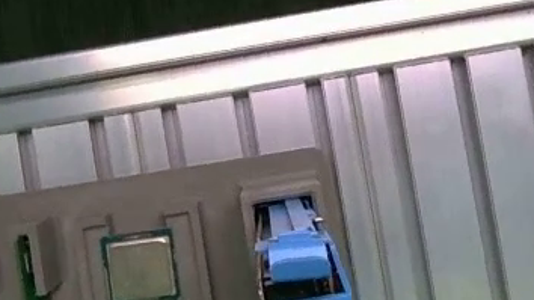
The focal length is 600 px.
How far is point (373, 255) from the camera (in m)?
0.317
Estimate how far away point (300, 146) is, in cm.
31.9
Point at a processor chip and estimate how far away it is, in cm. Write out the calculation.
Location: (141, 270)
Endpoints: (108, 273), (174, 265)
Size in the image = sqrt((174 - 108)^2 + (273 - 265)^2) = 66 px
Real size: about 3.3 cm
Distance = focal length * real size / size in the image = 600 * 3.3 / 66 = 30.0 cm
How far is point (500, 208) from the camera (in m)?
0.320
